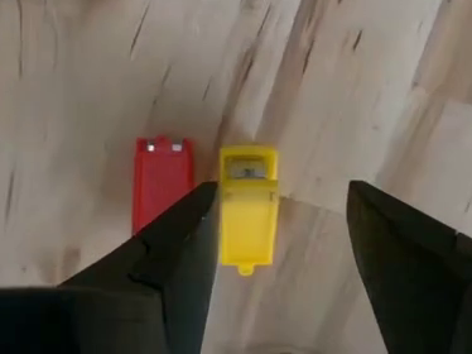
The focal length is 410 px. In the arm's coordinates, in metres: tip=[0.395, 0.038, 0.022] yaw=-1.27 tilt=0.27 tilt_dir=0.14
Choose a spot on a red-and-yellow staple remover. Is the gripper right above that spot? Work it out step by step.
Red-and-yellow staple remover: at (247, 223)
Going straight down, the gripper lands at: (285, 188)
Offset right in the picture ~ -0.011 m
Offset up in the picture ~ -0.008 m
Picture right, in the arm's axes = (cos(yaw), sin(yaw)) = (cos(-1.27), sin(-1.27)) = (0.296, -0.955)
Picture up, in the arm's axes = (-sin(yaw), cos(yaw)) = (0.955, 0.296)
Move = offset right * picture right + offset up * picture up = -0.011 * (0.296, -0.955) + (-0.008) * (0.955, 0.296) = (-0.011, 0.008) m
New position = tip + move = (0.395, 0.038) + (-0.011, 0.008) = (0.384, 0.046) m
Distance to move = sqrt((-0.011)**2 + 0.008**2) = 0.014 m
Lined up (within 0.02 m)? 0.014 < 0.02, so yes
